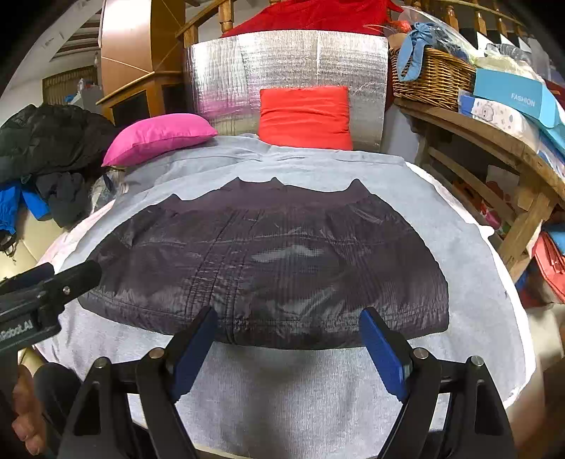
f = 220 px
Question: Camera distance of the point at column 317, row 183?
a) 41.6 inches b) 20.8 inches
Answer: b

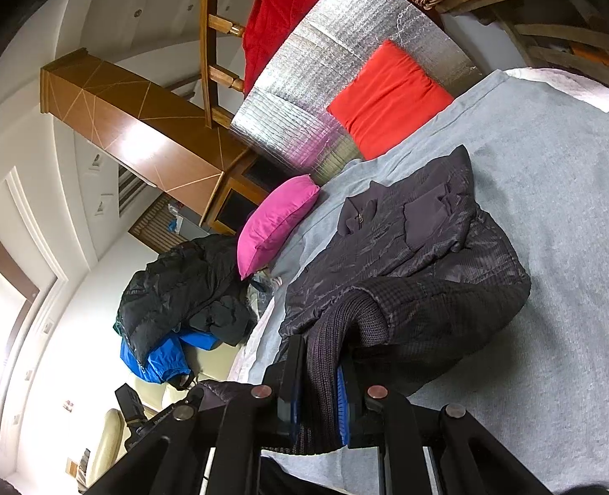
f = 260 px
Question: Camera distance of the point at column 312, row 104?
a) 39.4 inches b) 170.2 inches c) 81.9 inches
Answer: a

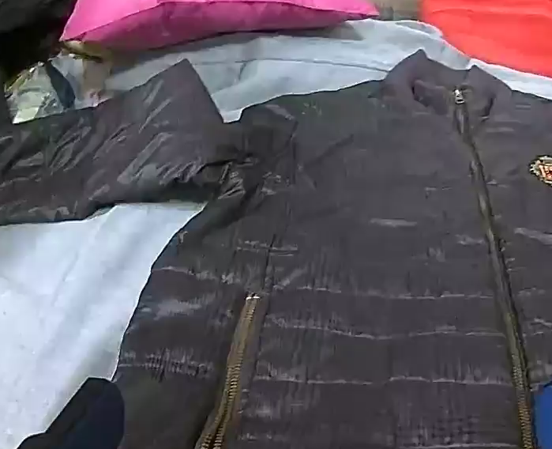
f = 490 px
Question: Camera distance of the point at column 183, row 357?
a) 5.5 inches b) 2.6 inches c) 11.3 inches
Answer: c

